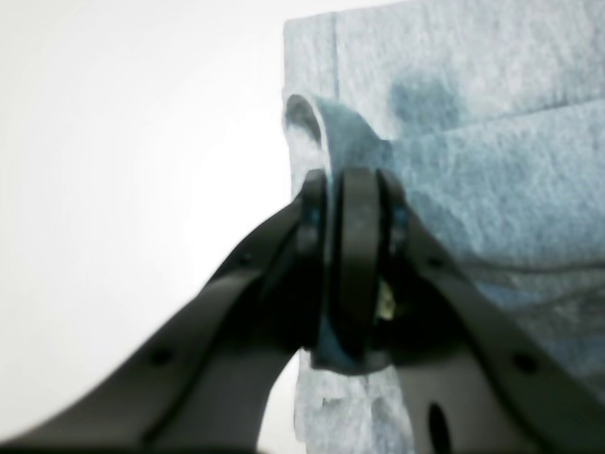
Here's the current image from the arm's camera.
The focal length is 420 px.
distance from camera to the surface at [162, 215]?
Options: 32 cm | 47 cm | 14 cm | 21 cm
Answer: 21 cm
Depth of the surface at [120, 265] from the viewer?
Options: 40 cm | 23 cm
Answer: 23 cm
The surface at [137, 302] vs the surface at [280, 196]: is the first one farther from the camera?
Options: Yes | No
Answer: Yes
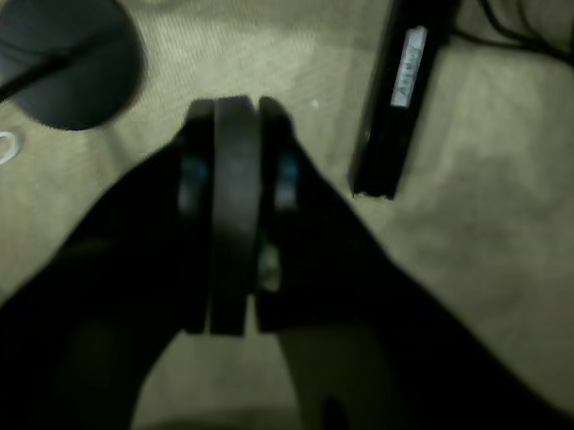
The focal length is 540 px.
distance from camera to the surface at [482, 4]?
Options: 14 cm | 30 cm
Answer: 30 cm
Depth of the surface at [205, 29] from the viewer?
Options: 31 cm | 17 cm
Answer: 31 cm
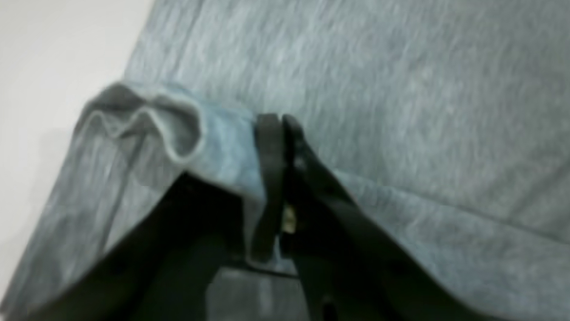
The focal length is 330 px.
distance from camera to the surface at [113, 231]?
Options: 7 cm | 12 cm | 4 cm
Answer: 12 cm
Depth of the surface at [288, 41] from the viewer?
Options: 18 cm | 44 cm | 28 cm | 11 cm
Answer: 18 cm
